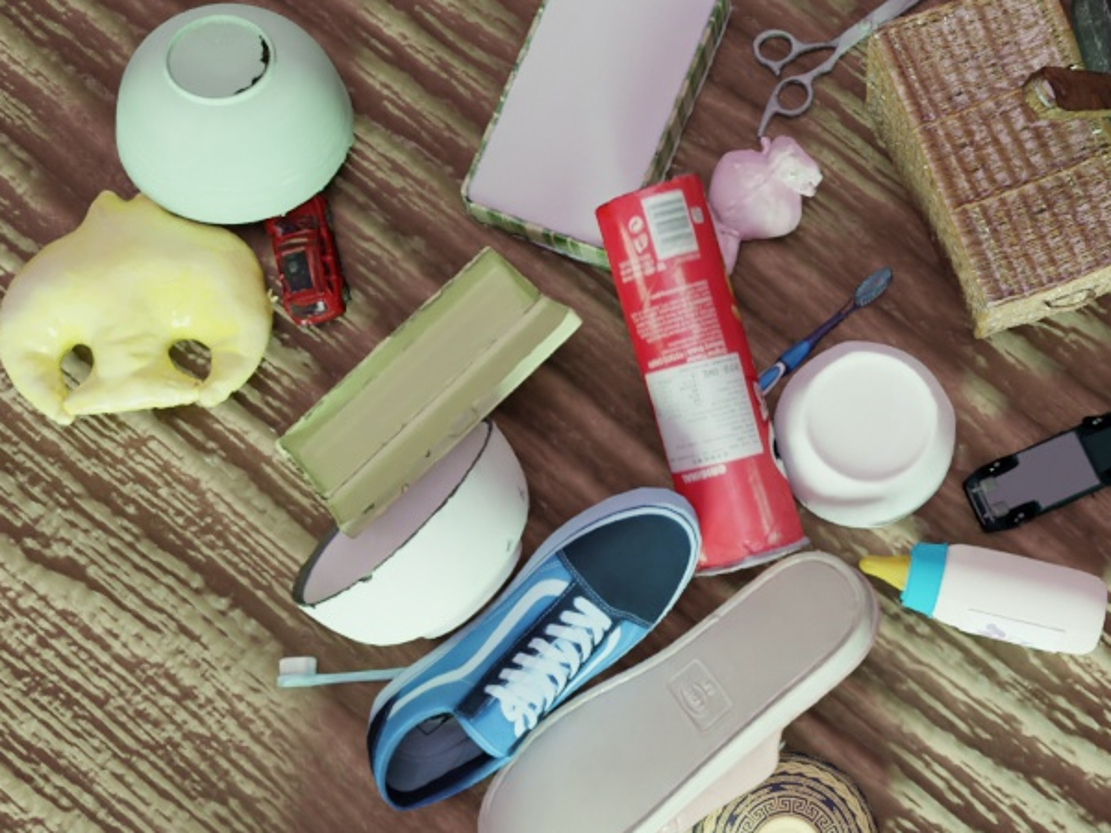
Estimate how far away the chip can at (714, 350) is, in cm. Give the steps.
Edge pixels: (645, 187), (755, 567)
Physical size across the view: about 23.7 cm
Size in pixels = sqrt((755 - 645)^2 + (567 - 187)^2) = 396 px
Focal length: about 1700 px
Distance from the camera = focal length * physical size / size in pixels = 1700 * 23.7 / 396 = 101.7 cm
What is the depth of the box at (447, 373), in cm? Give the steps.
Edge pixels: (314, 489), (536, 286)
Physical size across the view: about 18.3 cm
Size in pixels = sqrt((536 - 314)^2 + (489 - 286)^2) = 301 px
Distance from the camera = focal length * physical size / size in pixels = 1700 * 18.3 / 301 = 103.4 cm
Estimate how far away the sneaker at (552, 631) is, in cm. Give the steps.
Edge pixels: (376, 788), (688, 503)
Physical size across the view: about 24.0 cm
Size in pixels = sqrt((688 - 376)^2 + (788 - 503)^2) = 423 px
Distance from the camera = focal length * physical size / size in pixels = 1700 * 24.0 / 423 = 96.5 cm
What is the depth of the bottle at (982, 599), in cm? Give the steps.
Edge pixels: (860, 561), (1105, 621)
Physical size across the view: about 15.1 cm
Size in pixels = sqrt((1105 - 860)^2 + (621 - 561)^2) = 252 px
Distance from the camera = focal length * physical size / size in pixels = 1700 * 15.1 / 252 = 101.9 cm
